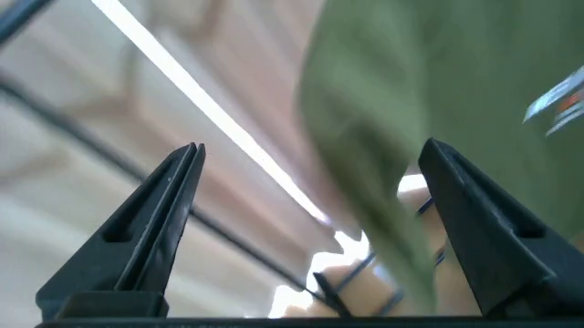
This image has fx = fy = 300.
From the viewpoint of this photo, pixel 275,223 is 38.9 inches away.
From the viewpoint of this photo, pixel 271,251 is 39.7 inches away.
Between pixel 126,135 and pixel 335,283, the one lying at greater depth is pixel 335,283.
Comparing how far pixel 335,231 and pixel 270,128 are from the camera, the farther is pixel 335,231.
Pixel 314,218 lies at roughly 38.5 inches from the camera.
